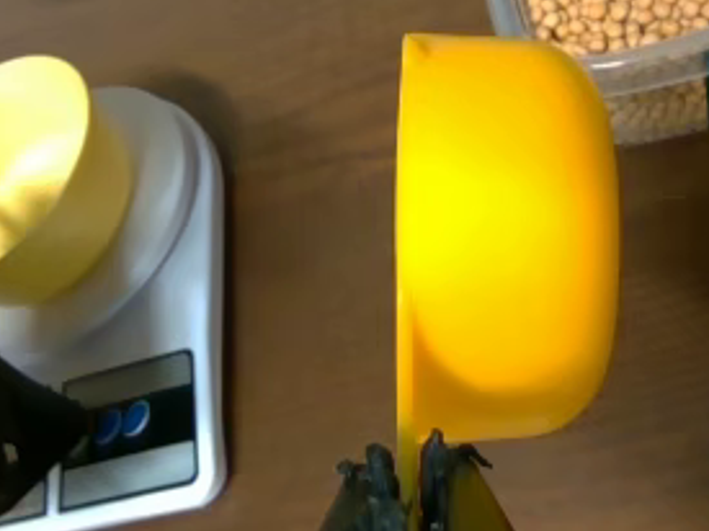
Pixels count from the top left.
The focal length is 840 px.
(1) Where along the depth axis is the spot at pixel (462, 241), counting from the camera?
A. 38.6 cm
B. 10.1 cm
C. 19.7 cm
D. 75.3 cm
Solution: B.
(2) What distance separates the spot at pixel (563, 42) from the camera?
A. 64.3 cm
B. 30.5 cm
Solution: B.
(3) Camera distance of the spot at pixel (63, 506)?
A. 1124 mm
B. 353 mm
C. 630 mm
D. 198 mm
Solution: B.
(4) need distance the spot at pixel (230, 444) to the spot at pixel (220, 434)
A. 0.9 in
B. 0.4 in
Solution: B.
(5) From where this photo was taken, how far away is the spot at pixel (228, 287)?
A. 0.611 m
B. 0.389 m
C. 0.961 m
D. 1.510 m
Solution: B.
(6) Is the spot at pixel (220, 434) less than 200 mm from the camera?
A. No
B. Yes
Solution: A.
